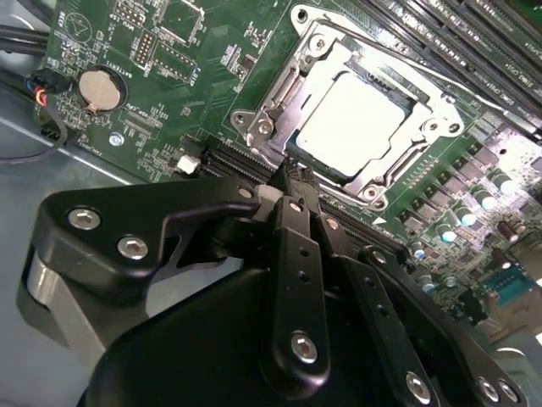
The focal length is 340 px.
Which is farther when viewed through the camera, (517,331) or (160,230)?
(517,331)

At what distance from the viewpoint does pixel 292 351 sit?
2.39 inches

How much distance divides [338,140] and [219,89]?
0.210ft

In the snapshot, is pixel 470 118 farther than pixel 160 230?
Yes

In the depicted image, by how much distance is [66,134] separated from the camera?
167mm

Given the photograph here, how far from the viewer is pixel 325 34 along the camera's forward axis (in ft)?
0.477

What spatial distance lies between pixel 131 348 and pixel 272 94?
132mm

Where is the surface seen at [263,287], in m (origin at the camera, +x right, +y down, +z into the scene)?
(-0.001, 0.021, 0.082)

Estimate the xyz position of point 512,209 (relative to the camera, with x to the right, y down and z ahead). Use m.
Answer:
(0.142, 0.005, 0.194)

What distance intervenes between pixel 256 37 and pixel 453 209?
145 mm

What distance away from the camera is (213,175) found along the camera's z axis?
188 mm

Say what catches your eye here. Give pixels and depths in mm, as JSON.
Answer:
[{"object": "coin battery", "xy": [98, 88], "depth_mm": 162}, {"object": "cpu cover", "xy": [273, 108], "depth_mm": 163}]

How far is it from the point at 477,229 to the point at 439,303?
67 mm

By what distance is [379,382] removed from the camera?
0.214ft

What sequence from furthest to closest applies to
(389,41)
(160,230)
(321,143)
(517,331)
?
(517,331)
(321,143)
(389,41)
(160,230)

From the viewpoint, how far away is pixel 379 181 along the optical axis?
184 mm

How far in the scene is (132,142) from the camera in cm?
18.4

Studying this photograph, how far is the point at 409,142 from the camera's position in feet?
0.552
